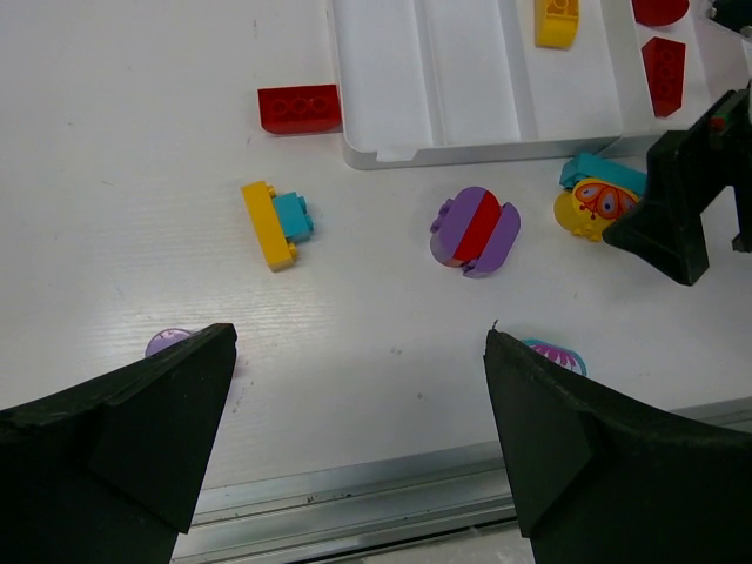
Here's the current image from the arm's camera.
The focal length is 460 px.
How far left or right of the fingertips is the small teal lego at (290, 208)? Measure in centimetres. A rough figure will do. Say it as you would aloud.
Six centimetres left

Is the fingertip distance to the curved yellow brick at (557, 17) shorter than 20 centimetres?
No

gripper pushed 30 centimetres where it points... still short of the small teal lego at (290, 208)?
No

